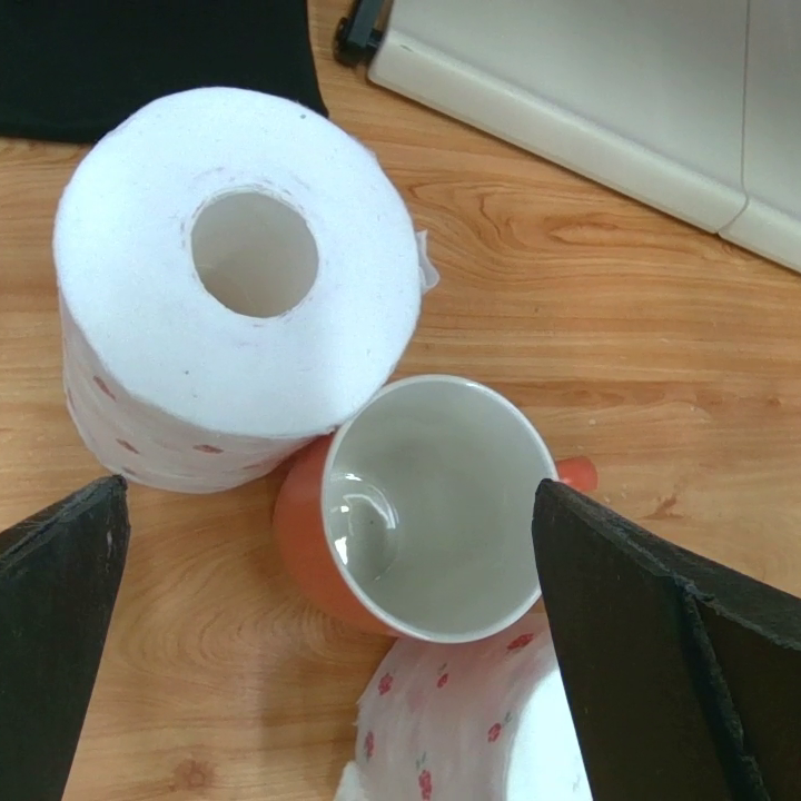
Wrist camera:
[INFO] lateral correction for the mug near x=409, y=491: right
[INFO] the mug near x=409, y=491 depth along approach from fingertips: 0.087 metres
